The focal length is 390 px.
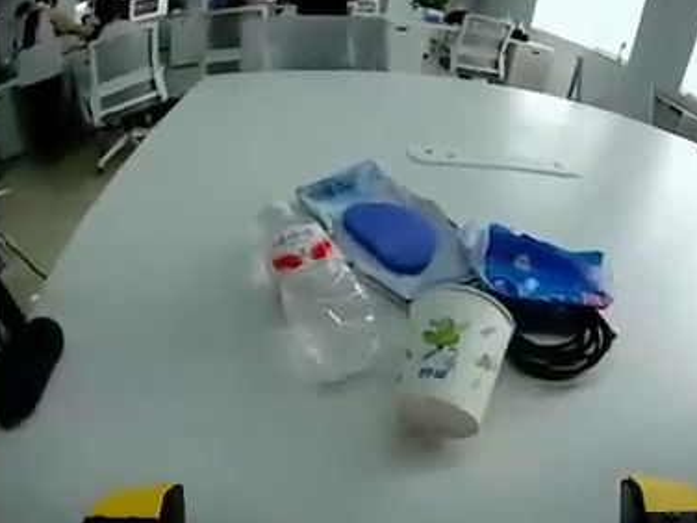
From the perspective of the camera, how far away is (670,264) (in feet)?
1.308

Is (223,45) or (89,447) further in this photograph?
(223,45)

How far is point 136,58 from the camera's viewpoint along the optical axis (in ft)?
6.280

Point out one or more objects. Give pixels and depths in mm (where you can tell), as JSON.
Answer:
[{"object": "blue pouch", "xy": [388, 232], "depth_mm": 379}, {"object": "clear plastic bottle", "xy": [317, 297]}, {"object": "blue packet", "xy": [540, 267], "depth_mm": 323}, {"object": "coiled black cable", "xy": [562, 340]}, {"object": "paper cup", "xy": [451, 360], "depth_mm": 210}]

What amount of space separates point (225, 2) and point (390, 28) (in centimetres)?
190.1

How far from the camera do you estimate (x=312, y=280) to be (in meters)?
0.267

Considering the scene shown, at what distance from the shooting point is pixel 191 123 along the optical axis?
0.664m

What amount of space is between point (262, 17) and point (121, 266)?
3.050 feet

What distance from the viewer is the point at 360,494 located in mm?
201

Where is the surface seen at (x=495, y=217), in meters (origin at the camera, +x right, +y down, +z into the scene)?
(0.171, -0.055, 0.438)

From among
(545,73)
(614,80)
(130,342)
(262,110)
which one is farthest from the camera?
(545,73)

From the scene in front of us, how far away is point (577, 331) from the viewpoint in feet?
0.982

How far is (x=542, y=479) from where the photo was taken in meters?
0.202

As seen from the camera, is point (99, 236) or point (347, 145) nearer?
point (99, 236)

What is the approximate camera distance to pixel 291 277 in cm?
27.2

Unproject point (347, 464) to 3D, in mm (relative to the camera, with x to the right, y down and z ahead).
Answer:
(-3, 123, 216)

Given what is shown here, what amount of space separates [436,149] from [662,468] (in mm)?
516

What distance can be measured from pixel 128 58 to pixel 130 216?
2183 mm
